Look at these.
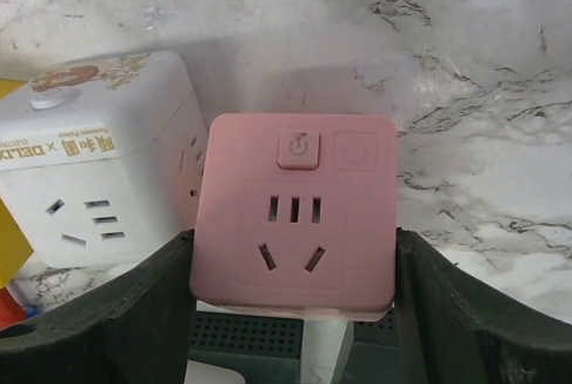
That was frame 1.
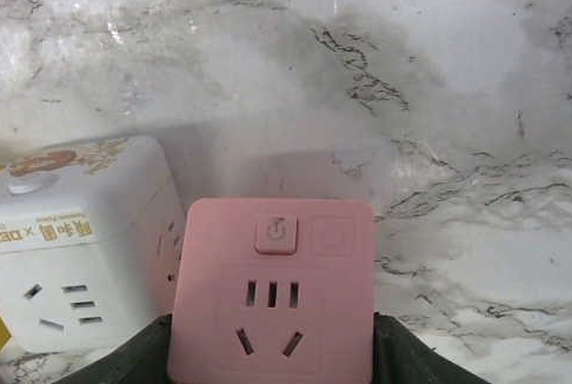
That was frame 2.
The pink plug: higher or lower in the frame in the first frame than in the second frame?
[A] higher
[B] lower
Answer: [A]
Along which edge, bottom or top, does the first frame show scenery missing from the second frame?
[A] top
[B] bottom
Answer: [B]
